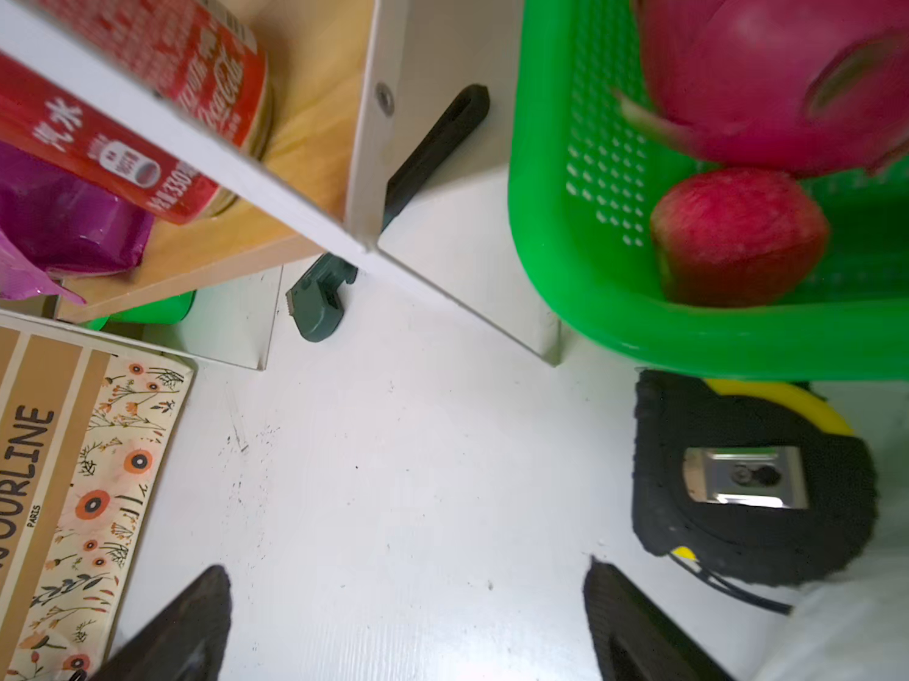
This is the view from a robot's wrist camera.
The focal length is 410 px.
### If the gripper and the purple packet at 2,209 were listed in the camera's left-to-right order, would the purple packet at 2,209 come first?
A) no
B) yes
B)

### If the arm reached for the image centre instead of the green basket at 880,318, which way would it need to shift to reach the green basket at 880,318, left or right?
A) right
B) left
A)

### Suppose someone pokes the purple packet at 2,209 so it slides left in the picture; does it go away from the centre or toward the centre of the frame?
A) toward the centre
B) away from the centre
B)

